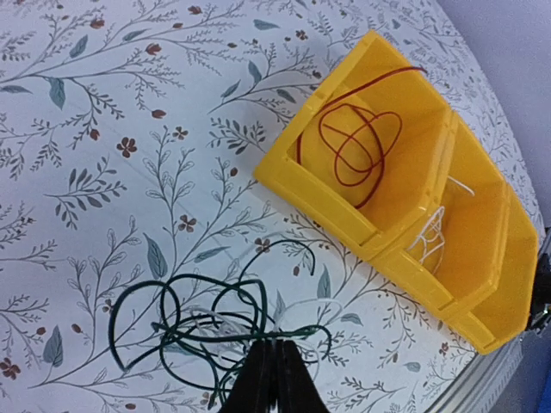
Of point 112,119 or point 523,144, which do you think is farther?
point 523,144

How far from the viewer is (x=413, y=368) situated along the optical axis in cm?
26.1

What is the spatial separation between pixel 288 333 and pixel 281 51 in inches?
11.05

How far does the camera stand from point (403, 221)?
210mm

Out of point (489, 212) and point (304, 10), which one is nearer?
point (489, 212)

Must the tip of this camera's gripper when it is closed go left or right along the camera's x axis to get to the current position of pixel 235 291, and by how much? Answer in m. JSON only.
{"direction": "left", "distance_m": 0.029}

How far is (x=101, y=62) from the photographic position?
21.8 cm

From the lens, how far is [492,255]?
0.234 meters

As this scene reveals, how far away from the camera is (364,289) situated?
0.260 meters

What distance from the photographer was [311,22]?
32.2 centimetres

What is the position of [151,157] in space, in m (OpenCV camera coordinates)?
(-0.097, -0.035, 0.218)

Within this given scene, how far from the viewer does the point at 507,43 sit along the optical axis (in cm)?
45.7

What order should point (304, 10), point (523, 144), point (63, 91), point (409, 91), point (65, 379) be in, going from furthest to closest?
point (523, 144) → point (304, 10) → point (409, 91) → point (63, 91) → point (65, 379)

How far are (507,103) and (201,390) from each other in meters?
0.772

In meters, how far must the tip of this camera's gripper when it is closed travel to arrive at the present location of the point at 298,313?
0.146

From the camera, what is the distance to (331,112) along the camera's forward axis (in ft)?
0.948

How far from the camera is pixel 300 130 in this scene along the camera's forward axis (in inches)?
7.66

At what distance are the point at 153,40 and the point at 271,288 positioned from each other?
0.840 feet

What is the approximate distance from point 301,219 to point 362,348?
13.7 cm

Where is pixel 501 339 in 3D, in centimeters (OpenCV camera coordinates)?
(28.0, 16.8, 25.7)

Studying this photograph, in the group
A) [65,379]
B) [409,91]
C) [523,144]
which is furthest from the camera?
[523,144]

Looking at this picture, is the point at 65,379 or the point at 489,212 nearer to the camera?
the point at 65,379

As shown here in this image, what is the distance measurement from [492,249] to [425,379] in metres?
0.164

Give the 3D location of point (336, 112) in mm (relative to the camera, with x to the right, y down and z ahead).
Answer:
(66, -94, 292)

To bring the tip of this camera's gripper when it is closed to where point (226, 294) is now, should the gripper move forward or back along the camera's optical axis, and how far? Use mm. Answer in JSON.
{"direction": "forward", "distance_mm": 122}

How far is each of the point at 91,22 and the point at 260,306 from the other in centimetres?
31.8

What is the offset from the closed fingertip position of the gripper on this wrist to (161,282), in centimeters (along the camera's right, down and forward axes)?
(-8.2, 0.7, 10.7)
